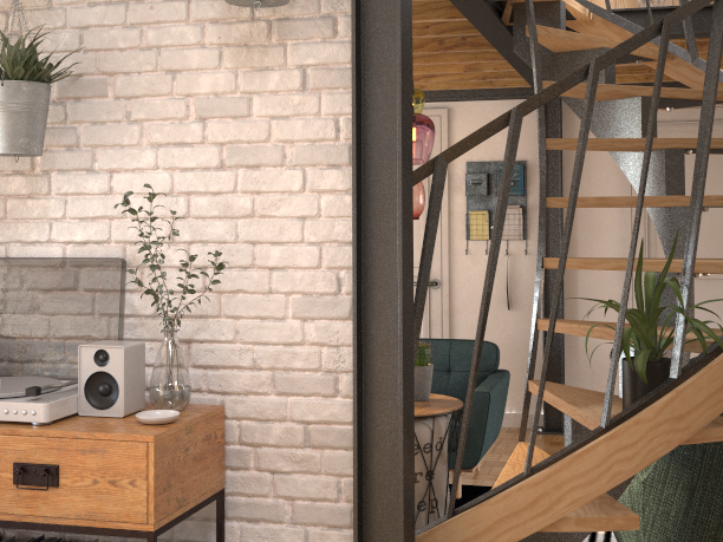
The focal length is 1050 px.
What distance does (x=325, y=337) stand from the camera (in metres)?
2.94

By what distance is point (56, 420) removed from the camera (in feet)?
9.16

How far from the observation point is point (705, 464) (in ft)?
13.1

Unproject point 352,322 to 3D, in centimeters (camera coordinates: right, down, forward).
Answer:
(-2, 14, 281)

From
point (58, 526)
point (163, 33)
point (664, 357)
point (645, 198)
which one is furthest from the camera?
point (645, 198)

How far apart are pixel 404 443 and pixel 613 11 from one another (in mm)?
2952

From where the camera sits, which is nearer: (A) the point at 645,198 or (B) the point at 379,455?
(B) the point at 379,455

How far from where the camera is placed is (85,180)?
3.12 m

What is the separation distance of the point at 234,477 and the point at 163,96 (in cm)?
111

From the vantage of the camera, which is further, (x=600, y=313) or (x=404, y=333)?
(x=600, y=313)

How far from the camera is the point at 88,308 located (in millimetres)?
3114

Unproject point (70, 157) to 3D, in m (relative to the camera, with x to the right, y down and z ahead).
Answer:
(-0.87, -0.34, 3.13)

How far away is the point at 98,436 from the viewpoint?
104 inches

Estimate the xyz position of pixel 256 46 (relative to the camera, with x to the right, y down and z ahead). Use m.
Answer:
(-0.30, -0.64, 2.96)

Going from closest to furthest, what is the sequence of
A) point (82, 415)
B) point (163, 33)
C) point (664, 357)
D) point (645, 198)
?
point (82, 415)
point (163, 33)
point (664, 357)
point (645, 198)

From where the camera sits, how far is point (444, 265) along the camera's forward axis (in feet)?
25.0

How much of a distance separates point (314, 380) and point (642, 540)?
1908 millimetres

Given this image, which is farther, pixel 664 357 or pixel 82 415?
pixel 664 357

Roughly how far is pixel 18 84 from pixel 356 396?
4.15 feet

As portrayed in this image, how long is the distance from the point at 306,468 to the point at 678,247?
5.48ft

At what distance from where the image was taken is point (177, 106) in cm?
303

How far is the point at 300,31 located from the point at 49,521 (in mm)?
1447

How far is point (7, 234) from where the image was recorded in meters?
3.20
